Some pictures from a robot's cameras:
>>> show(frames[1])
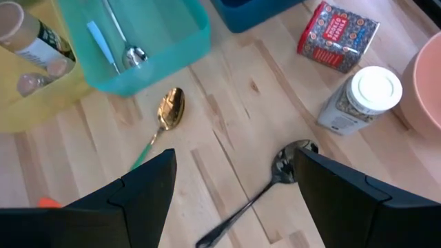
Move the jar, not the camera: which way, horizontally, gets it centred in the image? left
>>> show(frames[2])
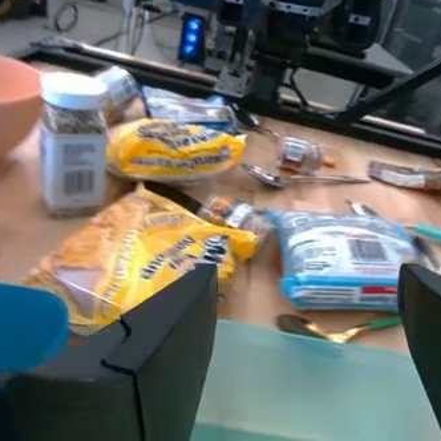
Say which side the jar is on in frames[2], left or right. left
